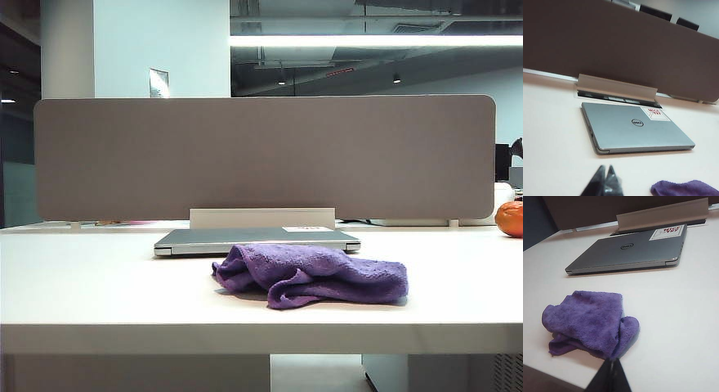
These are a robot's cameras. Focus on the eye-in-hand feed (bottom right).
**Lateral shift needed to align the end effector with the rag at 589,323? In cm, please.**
5.7 cm to the left

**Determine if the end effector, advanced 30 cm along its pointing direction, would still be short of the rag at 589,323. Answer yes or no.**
no

